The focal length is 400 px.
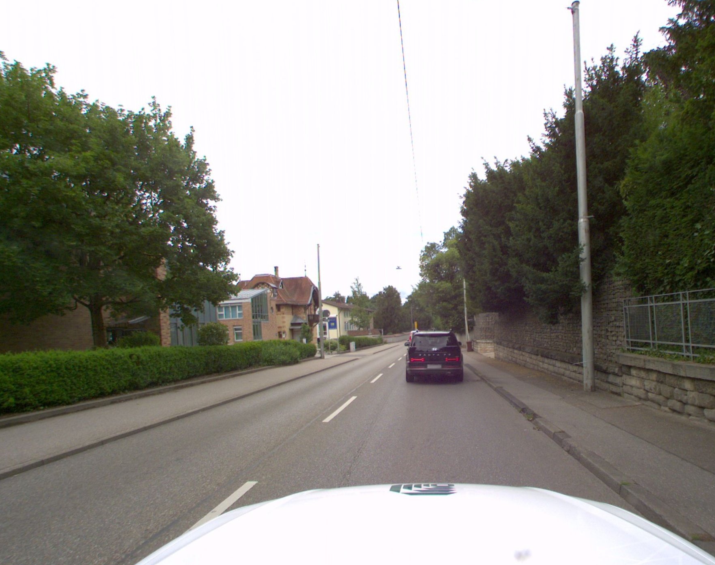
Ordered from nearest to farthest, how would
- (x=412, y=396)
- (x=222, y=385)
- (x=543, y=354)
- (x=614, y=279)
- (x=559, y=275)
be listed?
(x=614, y=279) < (x=559, y=275) < (x=412, y=396) < (x=543, y=354) < (x=222, y=385)

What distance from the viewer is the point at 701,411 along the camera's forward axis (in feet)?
15.8

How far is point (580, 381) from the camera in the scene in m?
9.04

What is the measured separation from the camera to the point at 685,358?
5.27m

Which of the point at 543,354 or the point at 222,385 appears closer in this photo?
the point at 543,354

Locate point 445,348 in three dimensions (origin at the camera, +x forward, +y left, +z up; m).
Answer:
(11.67, -2.72, -1.99)

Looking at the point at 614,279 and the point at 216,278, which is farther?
the point at 216,278

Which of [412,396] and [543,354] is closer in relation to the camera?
[412,396]

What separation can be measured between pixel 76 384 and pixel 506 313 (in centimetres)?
1743

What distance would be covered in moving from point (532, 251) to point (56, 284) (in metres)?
14.3

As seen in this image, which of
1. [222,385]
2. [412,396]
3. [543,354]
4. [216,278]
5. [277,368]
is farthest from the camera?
[277,368]

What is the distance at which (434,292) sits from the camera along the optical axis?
44.6 metres

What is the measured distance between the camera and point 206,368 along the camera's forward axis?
16878mm

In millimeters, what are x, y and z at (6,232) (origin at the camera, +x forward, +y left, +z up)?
(14413, 10700, 1359)

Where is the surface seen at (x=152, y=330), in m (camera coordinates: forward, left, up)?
(22.78, 10.67, -2.65)

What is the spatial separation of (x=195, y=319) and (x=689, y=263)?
16115 mm

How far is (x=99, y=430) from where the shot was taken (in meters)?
7.80

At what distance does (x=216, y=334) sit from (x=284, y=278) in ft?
138

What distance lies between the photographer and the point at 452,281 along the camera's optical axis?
43463 millimetres

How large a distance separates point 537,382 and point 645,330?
3989mm

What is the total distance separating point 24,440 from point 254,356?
13.8 metres

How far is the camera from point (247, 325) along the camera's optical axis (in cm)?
4462

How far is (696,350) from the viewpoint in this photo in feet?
17.0
